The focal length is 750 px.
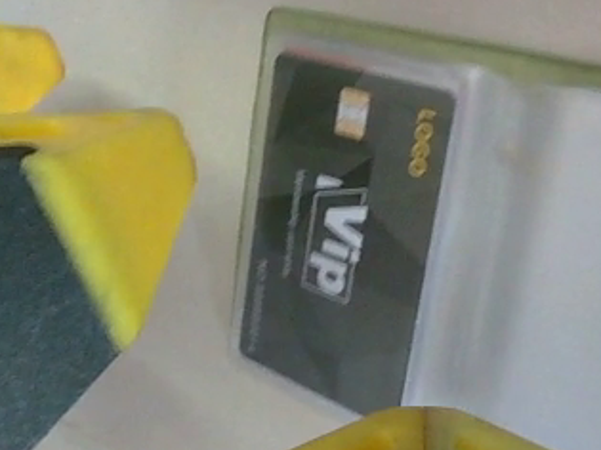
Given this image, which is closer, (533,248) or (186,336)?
(533,248)

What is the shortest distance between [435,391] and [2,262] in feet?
0.354

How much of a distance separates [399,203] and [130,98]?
0.366 feet

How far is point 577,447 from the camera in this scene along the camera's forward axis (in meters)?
0.171

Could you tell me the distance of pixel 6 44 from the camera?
215mm

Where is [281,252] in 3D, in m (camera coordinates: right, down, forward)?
(-0.004, 0.007, 0.203)

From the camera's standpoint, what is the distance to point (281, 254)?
203 mm

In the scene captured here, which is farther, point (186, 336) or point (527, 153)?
point (186, 336)

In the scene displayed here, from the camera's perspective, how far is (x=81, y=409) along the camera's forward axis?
0.958 ft

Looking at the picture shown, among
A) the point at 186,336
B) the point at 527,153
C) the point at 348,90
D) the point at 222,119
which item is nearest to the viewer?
the point at 527,153

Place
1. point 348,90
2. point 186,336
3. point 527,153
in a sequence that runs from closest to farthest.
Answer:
point 527,153 → point 348,90 → point 186,336

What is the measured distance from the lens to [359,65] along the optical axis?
17.9 cm

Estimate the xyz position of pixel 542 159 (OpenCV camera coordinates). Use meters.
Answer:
(0.053, -0.014, 0.159)

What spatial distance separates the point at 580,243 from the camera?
159 millimetres

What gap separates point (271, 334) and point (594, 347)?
0.283 ft

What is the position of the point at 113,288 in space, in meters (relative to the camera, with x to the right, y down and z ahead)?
(-0.028, 0.010, 0.121)

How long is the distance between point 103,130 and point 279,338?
9.8 cm

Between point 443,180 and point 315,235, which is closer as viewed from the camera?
point 443,180

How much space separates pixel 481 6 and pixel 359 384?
0.098m

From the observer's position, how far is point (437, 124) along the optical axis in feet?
0.548

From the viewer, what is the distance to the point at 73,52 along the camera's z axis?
0.863 ft

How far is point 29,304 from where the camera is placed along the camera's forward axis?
114mm

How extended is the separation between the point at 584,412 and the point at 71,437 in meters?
0.202
